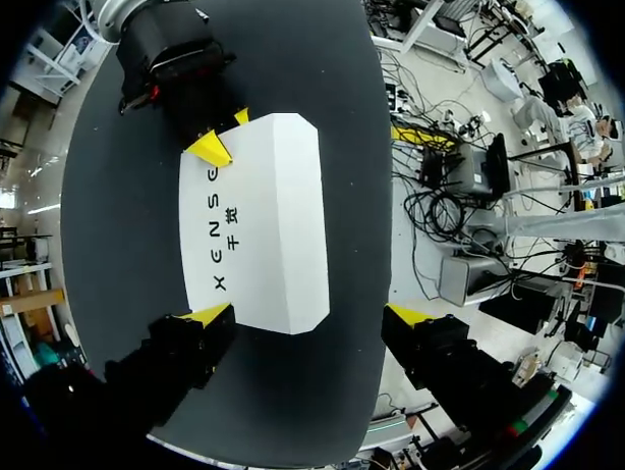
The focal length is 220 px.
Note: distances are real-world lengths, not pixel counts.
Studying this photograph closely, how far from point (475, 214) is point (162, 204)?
127.1 centimetres

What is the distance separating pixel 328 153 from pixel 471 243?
1.042 metres

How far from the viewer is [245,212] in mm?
176

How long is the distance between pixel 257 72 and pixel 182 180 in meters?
0.196

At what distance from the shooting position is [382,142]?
0.268 meters

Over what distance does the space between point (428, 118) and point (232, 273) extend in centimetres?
139.8

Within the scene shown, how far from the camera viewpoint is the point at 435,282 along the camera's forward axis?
987 millimetres

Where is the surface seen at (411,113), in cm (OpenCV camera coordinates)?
(59.6, -72.0, 103.7)

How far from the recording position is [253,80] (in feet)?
0.813

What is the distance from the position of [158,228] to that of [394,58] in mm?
1634

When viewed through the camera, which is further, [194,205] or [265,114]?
[265,114]

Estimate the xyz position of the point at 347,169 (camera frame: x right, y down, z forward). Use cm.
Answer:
(4.5, -8.4, 26.5)

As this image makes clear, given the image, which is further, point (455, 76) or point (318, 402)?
point (455, 76)

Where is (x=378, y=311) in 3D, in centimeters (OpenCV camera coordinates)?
(9.2, 10.7, 27.8)

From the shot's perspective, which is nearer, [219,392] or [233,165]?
[233,165]

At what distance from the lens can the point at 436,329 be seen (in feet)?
0.227

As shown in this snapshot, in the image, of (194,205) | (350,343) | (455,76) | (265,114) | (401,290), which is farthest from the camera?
(455,76)

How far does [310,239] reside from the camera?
0.662 ft

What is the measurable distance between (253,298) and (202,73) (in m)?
0.210

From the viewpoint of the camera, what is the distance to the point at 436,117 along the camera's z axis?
1.065m

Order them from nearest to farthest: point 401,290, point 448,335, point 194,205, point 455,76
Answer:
point 448,335 → point 194,205 → point 401,290 → point 455,76

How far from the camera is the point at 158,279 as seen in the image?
0.824 ft

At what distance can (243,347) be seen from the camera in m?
0.265
